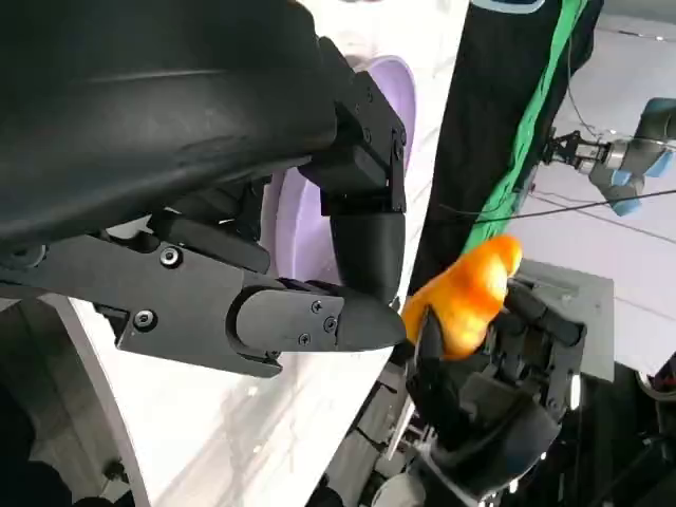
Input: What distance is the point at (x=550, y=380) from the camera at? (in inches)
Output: 9.8 inches
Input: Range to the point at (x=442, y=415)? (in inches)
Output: 10.0 inches
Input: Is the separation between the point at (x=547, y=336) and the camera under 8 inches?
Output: no
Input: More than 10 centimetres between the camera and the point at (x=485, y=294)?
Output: yes
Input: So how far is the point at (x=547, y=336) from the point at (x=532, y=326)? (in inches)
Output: 0.4 inches
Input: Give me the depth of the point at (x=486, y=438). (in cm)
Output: 23.7 centimetres
